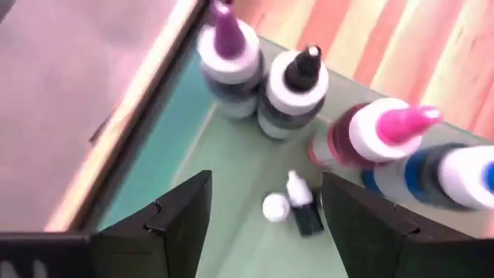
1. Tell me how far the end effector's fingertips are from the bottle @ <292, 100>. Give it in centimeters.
Around 3.9 centimeters to the bottle @ <292, 100>.
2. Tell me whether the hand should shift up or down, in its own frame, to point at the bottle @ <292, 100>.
For pointing at the bottle @ <292, 100>, the required vertical shift in the tool frame is up.
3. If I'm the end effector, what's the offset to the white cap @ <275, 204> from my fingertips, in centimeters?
To get to the white cap @ <275, 204>: 0.7 centimeters to the right, 3.9 centimeters down and 4.3 centimeters forward.
